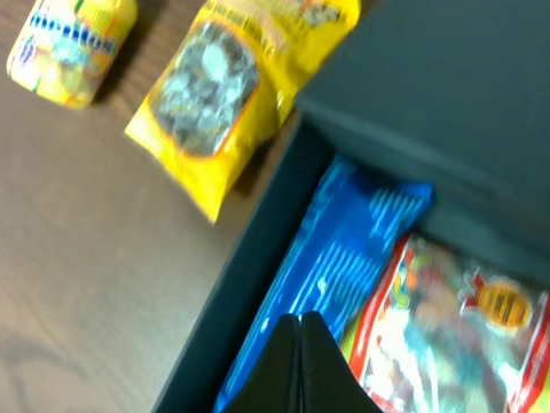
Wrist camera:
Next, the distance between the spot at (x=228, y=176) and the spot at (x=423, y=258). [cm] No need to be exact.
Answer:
11
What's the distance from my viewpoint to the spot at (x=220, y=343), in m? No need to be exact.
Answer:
0.17
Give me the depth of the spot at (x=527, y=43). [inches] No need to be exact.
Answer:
6
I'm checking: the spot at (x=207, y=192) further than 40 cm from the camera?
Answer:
no
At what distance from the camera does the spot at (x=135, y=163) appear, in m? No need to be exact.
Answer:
0.28
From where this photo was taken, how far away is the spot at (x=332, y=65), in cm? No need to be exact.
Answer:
15
